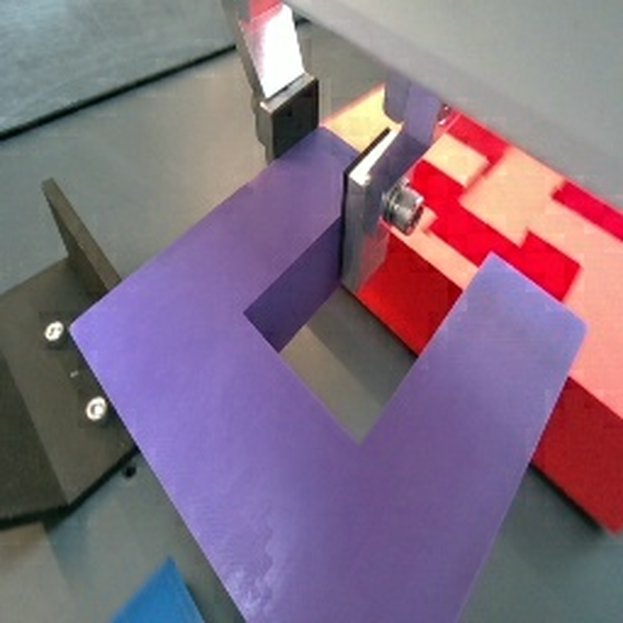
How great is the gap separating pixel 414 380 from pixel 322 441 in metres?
0.028

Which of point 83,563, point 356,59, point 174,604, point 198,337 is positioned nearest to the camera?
point 198,337

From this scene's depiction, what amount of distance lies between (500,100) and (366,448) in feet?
0.202

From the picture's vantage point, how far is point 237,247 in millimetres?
124

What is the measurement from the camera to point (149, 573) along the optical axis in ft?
0.536

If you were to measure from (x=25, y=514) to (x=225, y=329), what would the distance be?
0.116m

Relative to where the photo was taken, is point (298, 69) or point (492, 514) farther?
point (298, 69)

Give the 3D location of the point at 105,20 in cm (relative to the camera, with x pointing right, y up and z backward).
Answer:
(-19.0, 20.9, -36.0)

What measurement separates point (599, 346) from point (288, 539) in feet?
0.556

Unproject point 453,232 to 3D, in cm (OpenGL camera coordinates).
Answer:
(10.0, 3.9, -25.3)

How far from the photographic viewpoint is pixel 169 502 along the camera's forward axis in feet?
0.587

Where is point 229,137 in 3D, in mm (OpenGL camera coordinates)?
(-68, 118, -344)

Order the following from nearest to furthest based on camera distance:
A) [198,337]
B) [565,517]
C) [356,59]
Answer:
[198,337]
[565,517]
[356,59]

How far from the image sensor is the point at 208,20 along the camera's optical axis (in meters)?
0.417

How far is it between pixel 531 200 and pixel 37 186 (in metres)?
0.360

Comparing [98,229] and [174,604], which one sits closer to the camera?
[174,604]

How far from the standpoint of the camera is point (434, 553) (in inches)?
3.18

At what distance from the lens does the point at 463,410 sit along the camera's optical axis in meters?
0.097

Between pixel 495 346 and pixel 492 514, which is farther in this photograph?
pixel 495 346

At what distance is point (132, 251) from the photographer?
262 millimetres

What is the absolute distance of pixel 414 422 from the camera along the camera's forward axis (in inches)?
3.75

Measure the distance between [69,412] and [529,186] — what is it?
0.982 ft

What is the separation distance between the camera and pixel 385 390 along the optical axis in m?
0.218
